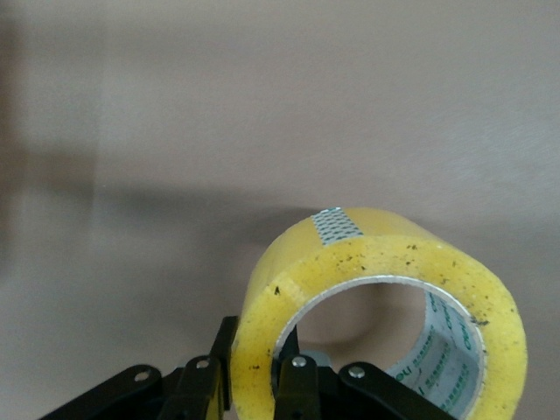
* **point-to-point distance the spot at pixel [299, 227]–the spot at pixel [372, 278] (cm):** 4.7
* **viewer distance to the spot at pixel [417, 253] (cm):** 11.8
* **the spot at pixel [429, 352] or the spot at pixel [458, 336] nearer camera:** spot at pixel [458, 336]
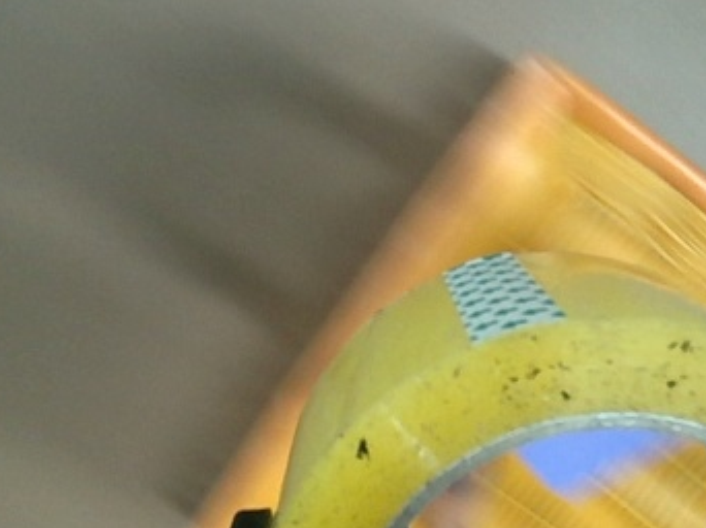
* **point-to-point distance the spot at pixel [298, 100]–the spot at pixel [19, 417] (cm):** 22.8
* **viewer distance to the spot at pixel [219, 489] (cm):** 42.3
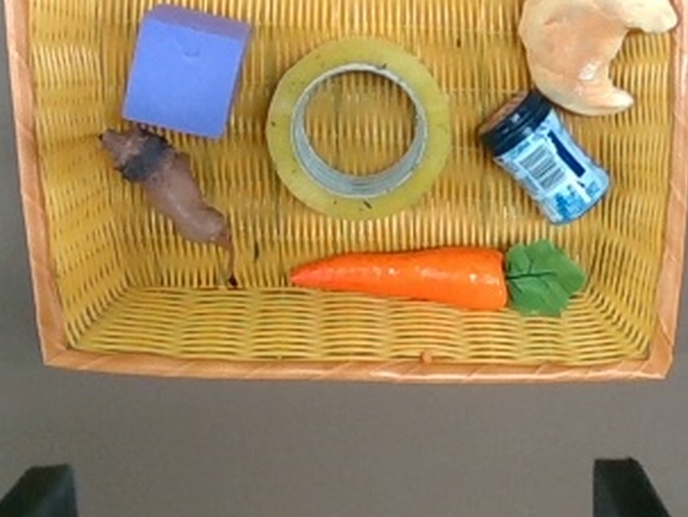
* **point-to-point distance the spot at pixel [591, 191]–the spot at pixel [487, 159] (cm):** 7.5
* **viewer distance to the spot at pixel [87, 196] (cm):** 56.7
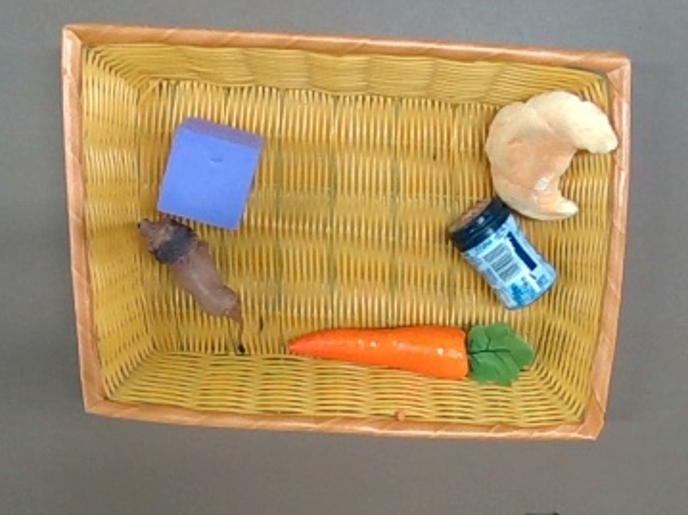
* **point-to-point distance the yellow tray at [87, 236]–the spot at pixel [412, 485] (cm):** 33.5
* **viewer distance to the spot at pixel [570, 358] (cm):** 57.2
